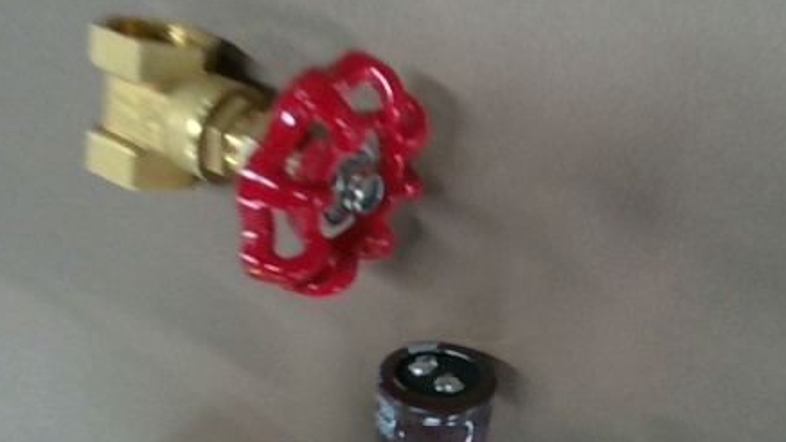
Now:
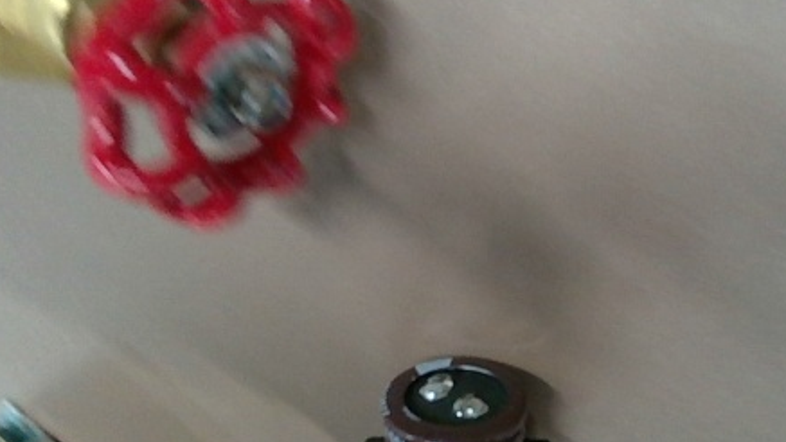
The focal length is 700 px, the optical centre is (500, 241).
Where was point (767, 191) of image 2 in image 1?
[774, 215]
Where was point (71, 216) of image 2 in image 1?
[182, 293]
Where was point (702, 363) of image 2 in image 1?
[735, 362]
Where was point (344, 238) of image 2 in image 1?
[422, 288]
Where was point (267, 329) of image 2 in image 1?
[359, 372]
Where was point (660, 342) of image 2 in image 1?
[698, 347]
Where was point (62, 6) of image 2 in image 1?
[194, 131]
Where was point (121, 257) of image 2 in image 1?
[228, 323]
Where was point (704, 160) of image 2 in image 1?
[720, 196]
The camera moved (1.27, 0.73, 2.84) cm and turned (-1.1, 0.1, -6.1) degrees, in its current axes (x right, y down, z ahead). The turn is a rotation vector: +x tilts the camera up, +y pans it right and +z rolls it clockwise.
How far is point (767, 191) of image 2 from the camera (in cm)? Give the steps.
In image 1: (774, 215)
Lens distortion: small
Corrected for the turn = (774, 215) rotated by (1.1, -0.1, 6.1) degrees = (775, 231)
Disparity in y = 231 - 191 = 40 px
Pixels from centre = 231 - 241 = -10 px
Depth = (focal length · move down - pixels from centre · move ahead) / disparity = (700 · 0.73 - (-10) · 2.84) / 40 = (511 - (-28.4)) / 40 = 539.4 / 40 = 13.5 cm
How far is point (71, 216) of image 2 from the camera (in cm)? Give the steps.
In image 1: (182, 293)
Lens distortion: small
Corrected for the turn = (182, 293) rotated by (1.1, -0.1, 6.1) degrees = (178, 245)
Disparity in x = 178 - 71 = 107 px
Pixels from centre = 178 - 500 = -322 px
Depth = (focal length · move right - pixels from centre · move ahead) / disparity = (700 · 1.27 - (-322) · 2.84) / 107 = (889 - (-914.48)) / 107 = 1803.48 / 107 = 16.9 cm
